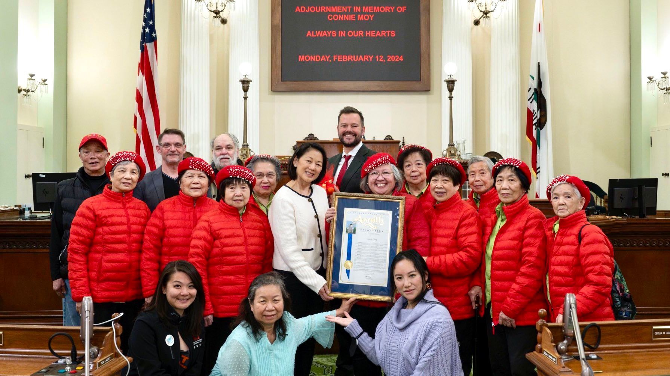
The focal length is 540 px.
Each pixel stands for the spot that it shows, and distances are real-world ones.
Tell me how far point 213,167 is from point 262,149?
5.13m

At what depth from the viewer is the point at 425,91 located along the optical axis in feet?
31.4

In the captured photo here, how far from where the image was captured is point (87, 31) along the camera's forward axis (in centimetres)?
945

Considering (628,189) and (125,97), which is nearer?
(628,189)

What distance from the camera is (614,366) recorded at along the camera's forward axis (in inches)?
98.4

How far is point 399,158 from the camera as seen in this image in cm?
397

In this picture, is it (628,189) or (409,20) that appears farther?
(409,20)

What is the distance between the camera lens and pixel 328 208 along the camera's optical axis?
11.6ft

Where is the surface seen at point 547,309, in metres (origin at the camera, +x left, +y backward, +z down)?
(-1.33, -3.38, 0.76)

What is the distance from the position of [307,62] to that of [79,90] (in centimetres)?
403

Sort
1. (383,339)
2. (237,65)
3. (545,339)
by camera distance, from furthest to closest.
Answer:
(237,65)
(383,339)
(545,339)

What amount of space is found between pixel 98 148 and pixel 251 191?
1306 mm

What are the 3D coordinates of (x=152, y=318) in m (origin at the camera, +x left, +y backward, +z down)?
(0.97, -2.88, 0.70)

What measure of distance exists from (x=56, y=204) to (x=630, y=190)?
588 cm

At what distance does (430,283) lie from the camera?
348 centimetres

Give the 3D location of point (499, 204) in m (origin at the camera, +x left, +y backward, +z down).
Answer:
(-1.08, -3.53, 0.11)

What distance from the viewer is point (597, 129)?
9.41m

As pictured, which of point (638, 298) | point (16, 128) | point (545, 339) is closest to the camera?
point (545, 339)

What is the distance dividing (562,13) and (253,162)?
7.69 metres

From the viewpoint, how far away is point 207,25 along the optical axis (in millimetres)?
9320

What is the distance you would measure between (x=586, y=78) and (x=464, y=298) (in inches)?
291

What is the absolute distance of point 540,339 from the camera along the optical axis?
2.69m

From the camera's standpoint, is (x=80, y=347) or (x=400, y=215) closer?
(x=80, y=347)
